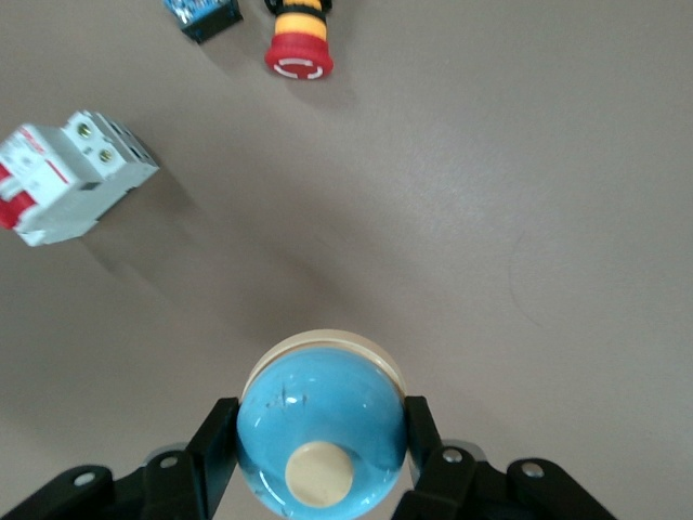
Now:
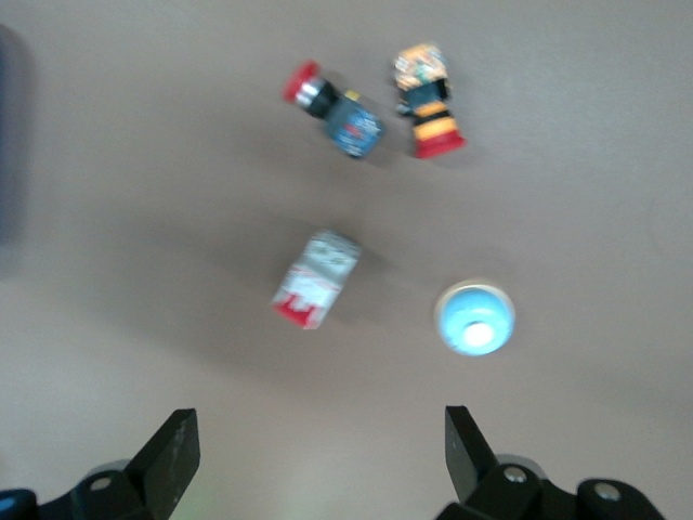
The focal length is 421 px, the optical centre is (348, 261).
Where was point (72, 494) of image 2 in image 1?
on the gripper
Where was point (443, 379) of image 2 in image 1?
[214, 385]
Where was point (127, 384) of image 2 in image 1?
out of view
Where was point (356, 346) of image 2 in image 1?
[112, 303]
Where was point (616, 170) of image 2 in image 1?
[493, 180]
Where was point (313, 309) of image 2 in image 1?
[30, 204]
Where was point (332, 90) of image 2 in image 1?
out of view
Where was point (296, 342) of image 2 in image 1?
[27, 272]
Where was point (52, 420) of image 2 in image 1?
out of view
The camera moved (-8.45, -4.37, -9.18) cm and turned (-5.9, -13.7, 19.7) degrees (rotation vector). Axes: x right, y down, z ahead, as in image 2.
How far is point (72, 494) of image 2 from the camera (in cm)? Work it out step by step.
Match in image 1: it moves with the camera, so can't triangulate
Depth by eye ≈ 10.1 cm
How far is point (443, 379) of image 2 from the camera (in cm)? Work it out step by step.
Match in image 1: (214, 385)
Lens distortion: small
With the camera's turn undone = (214, 385) rotated by (5.9, 13.7, -19.7) degrees = (358, 355)
Parallax in x = 358 - 443 = -85 px
Pixels from centre = 358 - 348 = 10 px
Depth = (focal length * move right - pixels from centre * move ahead) / parallax = (421 * (-8.45) - 10 * (-9.18)) / (-85) = (-3557.45 - (-91.8)) / (-85) = -3465.65 / (-85) = 40.8 cm
